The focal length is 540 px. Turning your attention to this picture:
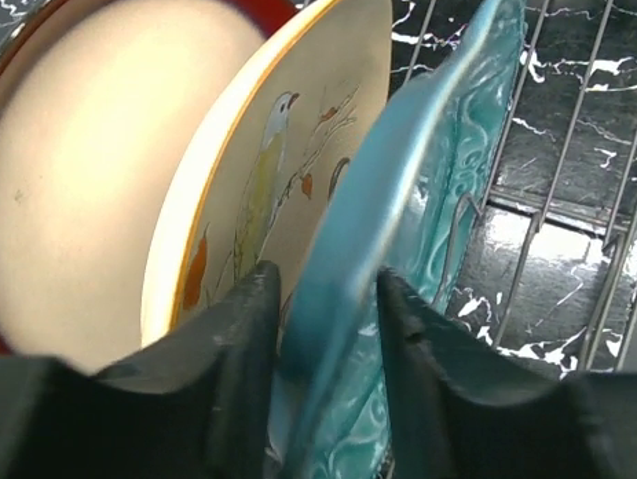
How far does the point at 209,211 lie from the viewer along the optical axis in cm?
12.6

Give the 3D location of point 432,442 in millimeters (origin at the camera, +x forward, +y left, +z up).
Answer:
(83, -18, -31)

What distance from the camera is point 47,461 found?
0.128 ft

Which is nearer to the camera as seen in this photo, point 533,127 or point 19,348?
point 19,348

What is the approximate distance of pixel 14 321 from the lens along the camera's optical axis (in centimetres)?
18.4

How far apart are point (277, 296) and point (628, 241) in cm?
20.8

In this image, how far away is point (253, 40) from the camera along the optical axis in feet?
0.776

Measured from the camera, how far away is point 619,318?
0.266 metres

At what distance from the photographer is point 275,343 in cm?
14.6

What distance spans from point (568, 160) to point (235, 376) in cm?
25.0

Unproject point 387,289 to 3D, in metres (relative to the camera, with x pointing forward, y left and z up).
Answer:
(0.125, -0.016, -0.012)

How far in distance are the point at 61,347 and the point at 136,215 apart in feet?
0.184

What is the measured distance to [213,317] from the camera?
0.104 m

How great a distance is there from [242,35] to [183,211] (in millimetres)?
138

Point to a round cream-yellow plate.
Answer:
(296,149)

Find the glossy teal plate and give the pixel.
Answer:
(449, 123)

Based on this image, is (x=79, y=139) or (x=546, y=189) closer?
(x=79, y=139)

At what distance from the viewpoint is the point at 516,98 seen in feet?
0.951

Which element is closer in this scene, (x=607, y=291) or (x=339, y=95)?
(x=339, y=95)
